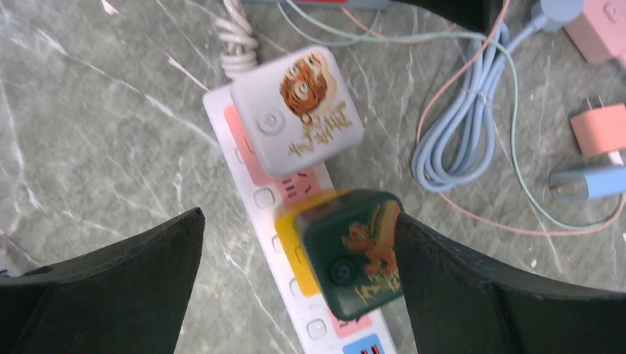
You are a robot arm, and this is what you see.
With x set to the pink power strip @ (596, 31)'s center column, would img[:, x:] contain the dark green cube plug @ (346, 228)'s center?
no

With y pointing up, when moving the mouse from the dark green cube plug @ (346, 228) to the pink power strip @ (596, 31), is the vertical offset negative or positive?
positive

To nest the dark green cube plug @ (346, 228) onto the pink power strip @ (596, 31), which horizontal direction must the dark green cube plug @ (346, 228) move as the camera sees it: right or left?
right

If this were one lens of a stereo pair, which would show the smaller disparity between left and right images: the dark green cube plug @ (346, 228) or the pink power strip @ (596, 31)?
the pink power strip

